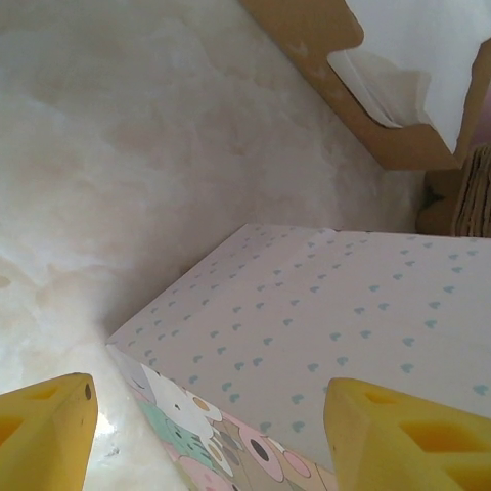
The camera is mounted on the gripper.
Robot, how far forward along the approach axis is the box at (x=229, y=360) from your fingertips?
0.05 m along the approach axis.
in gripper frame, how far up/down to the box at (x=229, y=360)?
It's 0.03 m down.
